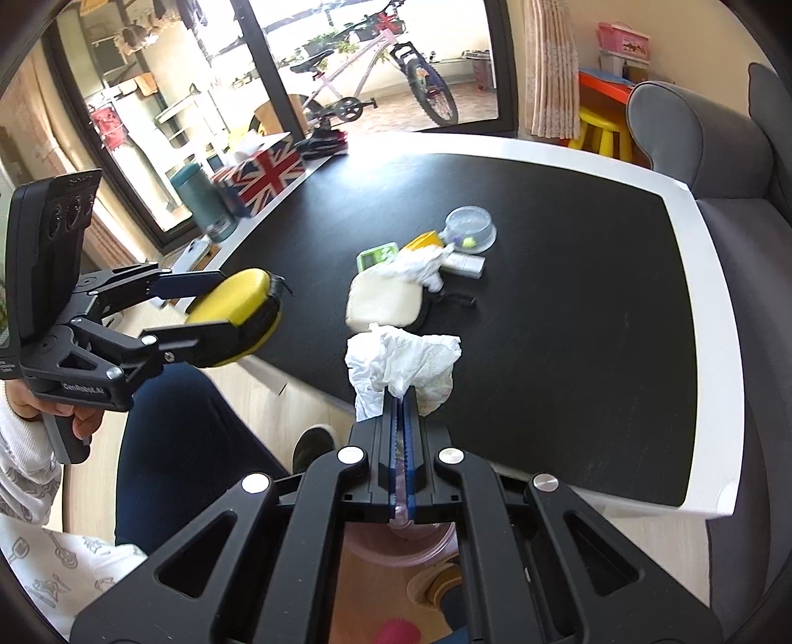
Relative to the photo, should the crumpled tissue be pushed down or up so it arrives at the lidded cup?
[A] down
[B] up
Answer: [B]
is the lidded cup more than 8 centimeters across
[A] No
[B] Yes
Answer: [A]
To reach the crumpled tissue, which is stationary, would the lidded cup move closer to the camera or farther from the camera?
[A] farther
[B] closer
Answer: [B]
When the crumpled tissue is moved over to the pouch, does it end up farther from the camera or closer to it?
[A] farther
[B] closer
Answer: [A]
